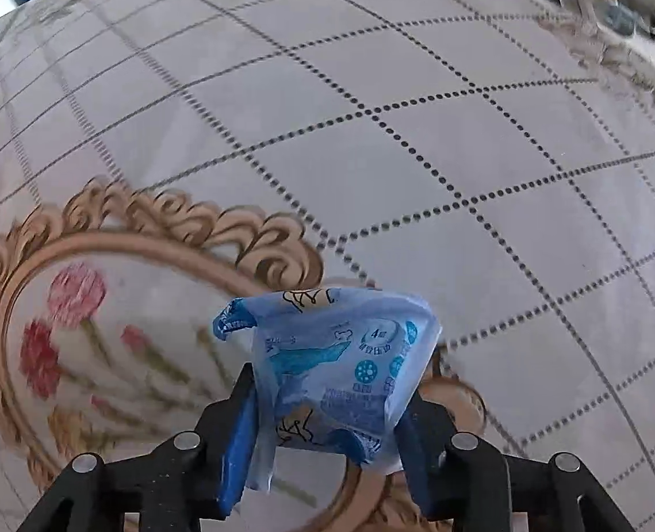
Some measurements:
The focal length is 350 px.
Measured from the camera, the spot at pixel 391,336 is 10 centimeters away.
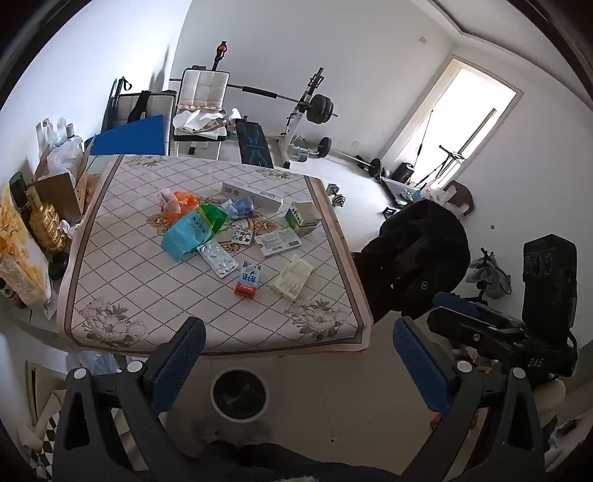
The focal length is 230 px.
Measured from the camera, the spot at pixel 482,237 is 169 centimeters away.
